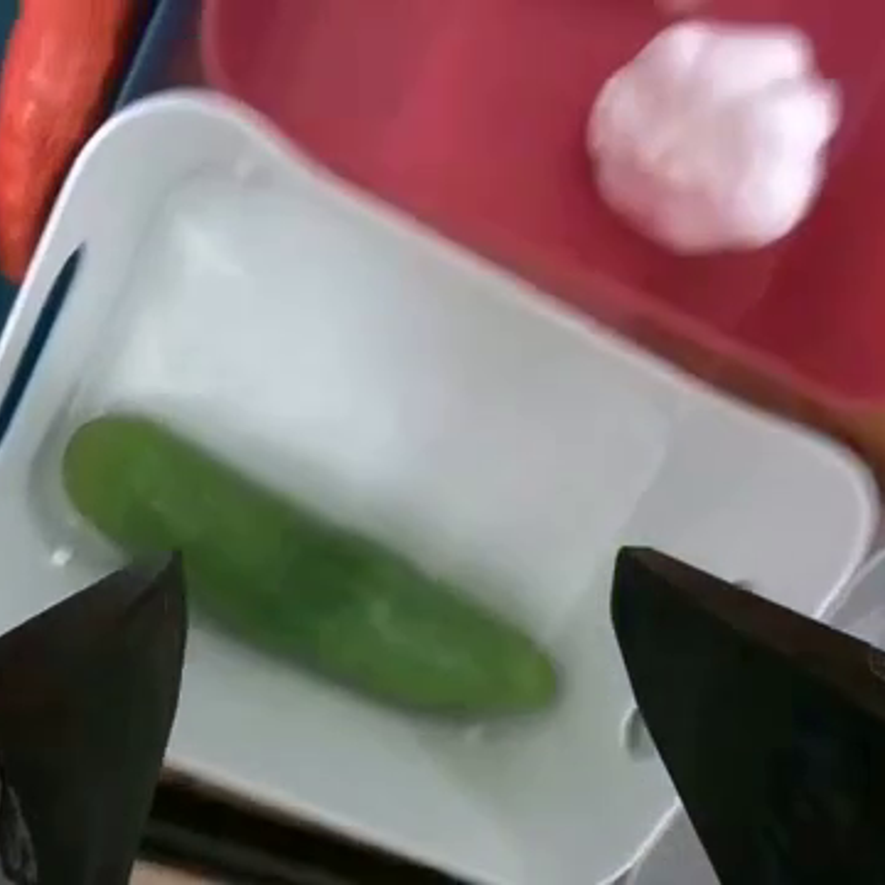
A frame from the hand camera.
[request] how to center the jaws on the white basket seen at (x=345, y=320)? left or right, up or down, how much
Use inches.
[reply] 0.2 inches left / 0.4 inches up.
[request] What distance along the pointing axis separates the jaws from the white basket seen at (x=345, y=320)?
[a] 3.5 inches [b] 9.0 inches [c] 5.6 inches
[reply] [c] 5.6 inches
